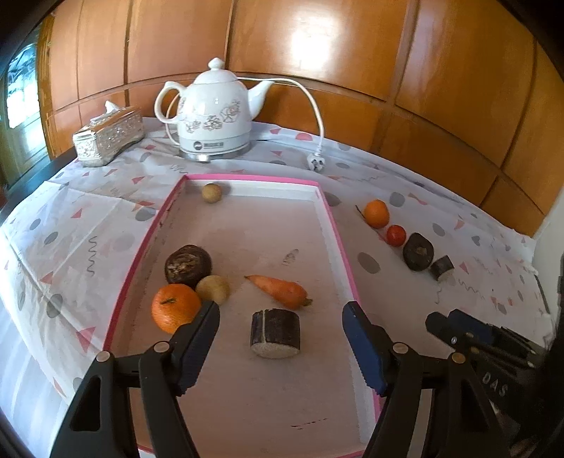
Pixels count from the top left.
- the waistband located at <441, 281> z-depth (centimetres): not in this picture
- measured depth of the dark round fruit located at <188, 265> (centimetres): 17
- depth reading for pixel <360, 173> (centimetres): 40
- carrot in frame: true
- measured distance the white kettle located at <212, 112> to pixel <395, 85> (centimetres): 38
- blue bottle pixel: not visible
